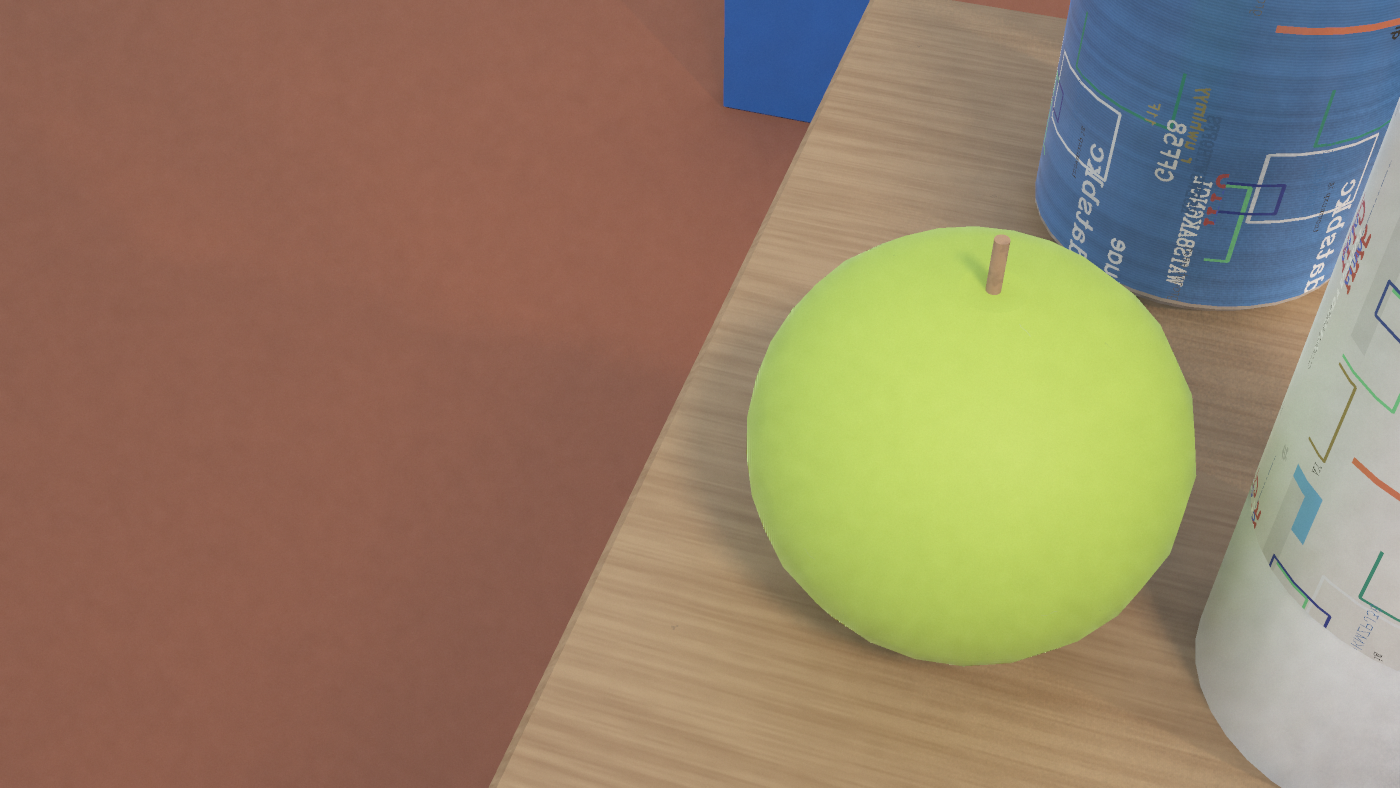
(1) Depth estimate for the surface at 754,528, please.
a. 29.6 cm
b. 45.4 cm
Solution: a.
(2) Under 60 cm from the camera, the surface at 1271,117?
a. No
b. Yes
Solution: b.
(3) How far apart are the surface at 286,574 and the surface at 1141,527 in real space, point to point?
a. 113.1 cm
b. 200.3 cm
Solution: a.
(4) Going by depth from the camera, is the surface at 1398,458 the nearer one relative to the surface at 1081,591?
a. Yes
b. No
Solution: a.
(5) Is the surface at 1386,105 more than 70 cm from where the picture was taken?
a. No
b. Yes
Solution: a.
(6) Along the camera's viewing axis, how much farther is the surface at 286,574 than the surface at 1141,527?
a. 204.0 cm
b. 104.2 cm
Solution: b.
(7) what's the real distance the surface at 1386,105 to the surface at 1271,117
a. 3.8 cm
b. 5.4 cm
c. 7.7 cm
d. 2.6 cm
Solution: d.
